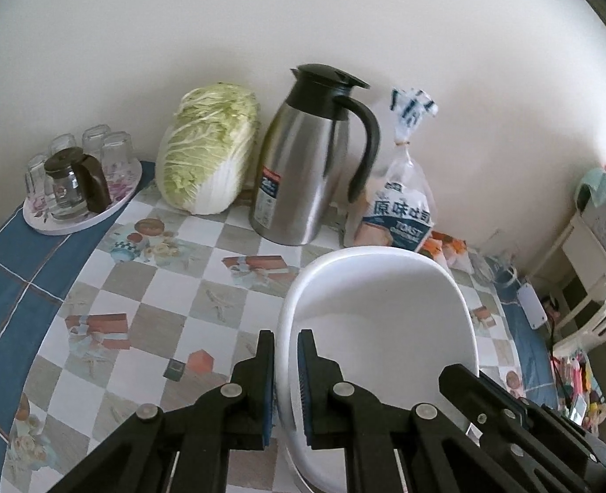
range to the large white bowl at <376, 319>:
161 mm.
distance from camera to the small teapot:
322 mm.
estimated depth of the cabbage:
332 mm.
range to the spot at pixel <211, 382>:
257 mm.
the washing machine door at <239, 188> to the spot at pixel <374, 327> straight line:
Can't see any washing machine door.
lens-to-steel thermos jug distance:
356 mm.
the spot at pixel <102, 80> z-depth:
370 mm.
